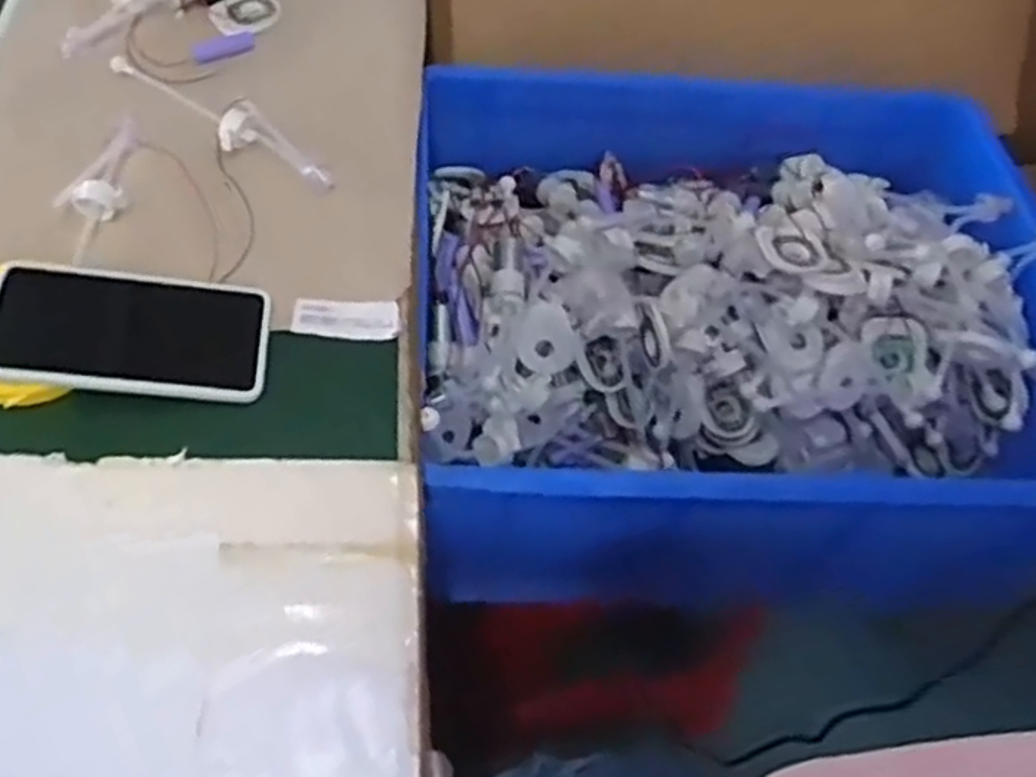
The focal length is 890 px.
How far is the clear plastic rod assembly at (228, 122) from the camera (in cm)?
67.1
